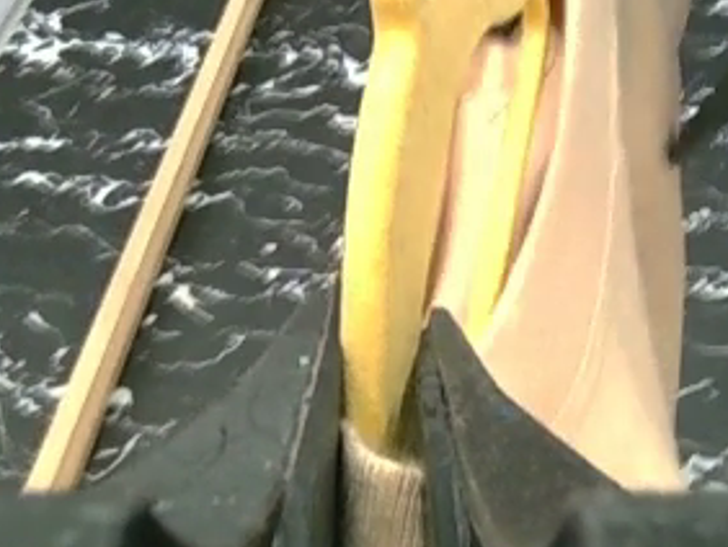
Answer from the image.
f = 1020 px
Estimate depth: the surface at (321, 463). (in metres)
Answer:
0.103
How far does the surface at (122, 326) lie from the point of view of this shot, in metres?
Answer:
0.626
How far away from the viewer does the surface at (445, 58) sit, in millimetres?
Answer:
144
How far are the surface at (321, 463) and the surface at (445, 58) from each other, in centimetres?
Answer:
6.7
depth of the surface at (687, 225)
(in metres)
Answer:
0.693
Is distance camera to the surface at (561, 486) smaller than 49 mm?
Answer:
no
